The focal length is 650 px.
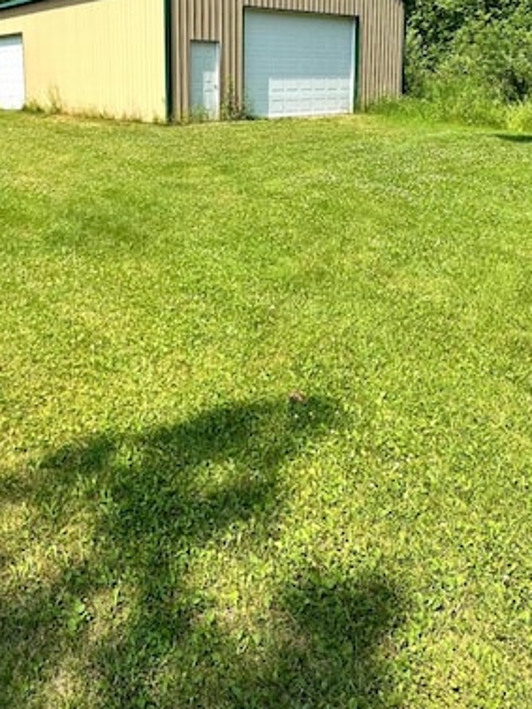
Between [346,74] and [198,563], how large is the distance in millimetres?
14340

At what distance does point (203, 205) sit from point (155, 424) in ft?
11.1

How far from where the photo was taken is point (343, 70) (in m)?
14.2

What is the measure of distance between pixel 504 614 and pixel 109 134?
10147 millimetres

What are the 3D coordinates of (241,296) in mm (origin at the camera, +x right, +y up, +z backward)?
(-149, 377, -3799)

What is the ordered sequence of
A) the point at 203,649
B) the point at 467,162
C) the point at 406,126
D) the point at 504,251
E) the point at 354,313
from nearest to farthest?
the point at 203,649 → the point at 354,313 → the point at 504,251 → the point at 467,162 → the point at 406,126

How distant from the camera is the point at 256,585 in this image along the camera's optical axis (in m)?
2.03

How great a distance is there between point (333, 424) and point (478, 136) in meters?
9.95

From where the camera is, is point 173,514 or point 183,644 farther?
point 173,514

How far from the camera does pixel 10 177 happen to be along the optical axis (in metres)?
6.70

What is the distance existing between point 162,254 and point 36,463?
2.25 metres

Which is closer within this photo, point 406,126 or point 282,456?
point 282,456

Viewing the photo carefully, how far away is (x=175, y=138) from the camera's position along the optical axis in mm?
9976

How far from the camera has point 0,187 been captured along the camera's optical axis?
6.24m

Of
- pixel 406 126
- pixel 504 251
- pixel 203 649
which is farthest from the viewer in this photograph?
pixel 406 126

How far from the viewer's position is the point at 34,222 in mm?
5073

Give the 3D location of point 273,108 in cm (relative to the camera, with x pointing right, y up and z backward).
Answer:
(18, 538, -1325)

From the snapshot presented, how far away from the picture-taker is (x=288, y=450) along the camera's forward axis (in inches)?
101

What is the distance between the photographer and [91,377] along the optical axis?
2.97 metres

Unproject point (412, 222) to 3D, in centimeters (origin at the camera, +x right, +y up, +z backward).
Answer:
(118, 111, -524)

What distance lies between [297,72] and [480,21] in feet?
25.6

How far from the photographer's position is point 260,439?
261cm
